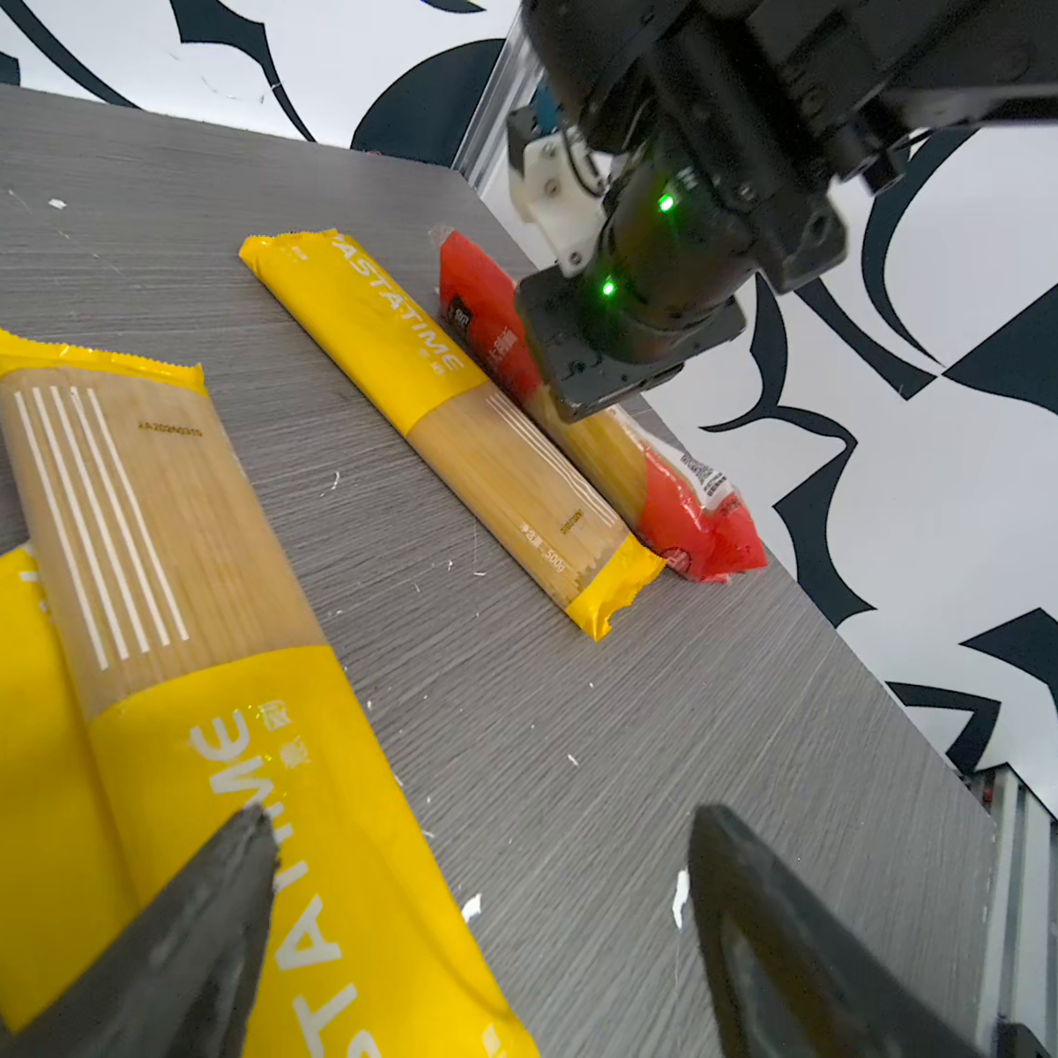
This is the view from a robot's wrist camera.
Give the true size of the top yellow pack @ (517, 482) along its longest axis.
Roughly 296 mm

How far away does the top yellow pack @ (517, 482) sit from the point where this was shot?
Roughly 341 mm

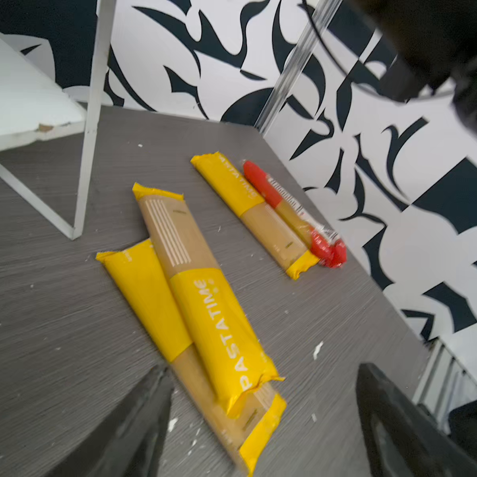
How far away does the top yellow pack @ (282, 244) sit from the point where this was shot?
Roughly 499 mm

